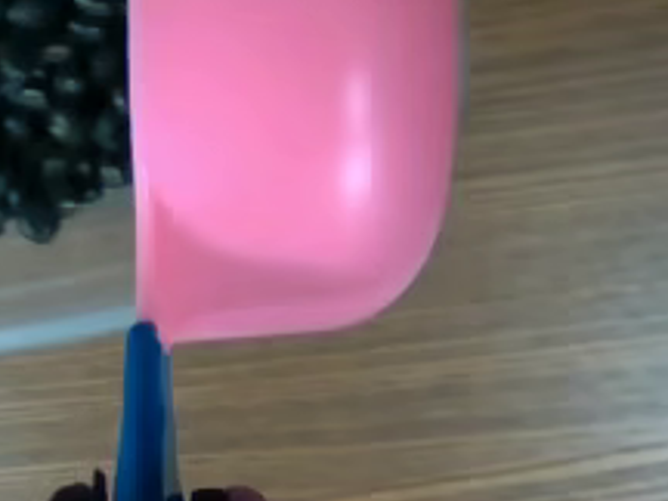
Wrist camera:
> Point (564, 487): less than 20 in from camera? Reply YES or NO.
YES
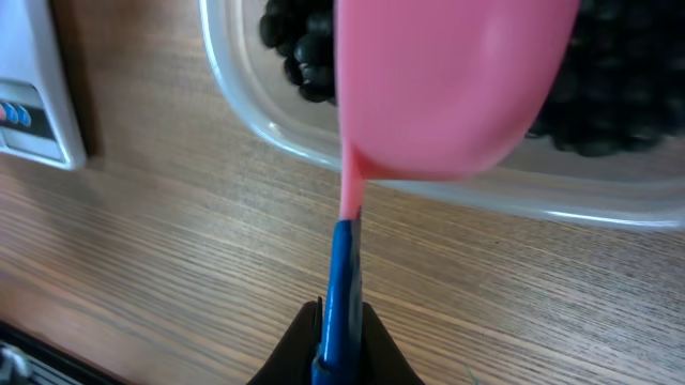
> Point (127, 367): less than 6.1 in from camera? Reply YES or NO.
NO
